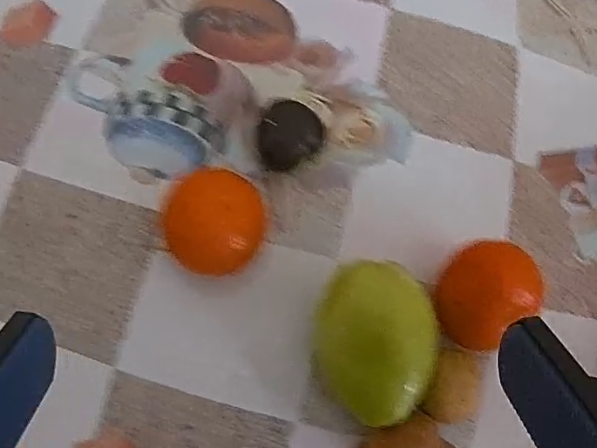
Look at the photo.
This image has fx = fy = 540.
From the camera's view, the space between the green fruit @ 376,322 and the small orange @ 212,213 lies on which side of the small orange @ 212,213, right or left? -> Right.
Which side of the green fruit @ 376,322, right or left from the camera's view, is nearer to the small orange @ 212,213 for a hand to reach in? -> Left.
